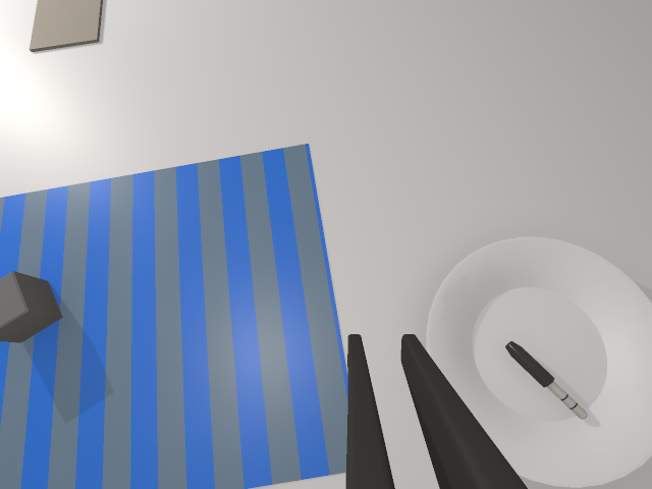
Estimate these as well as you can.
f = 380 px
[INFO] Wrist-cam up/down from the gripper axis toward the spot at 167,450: Down
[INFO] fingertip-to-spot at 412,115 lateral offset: 5.6 cm right
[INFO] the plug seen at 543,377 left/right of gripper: Right
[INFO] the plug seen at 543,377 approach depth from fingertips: 7.4 cm
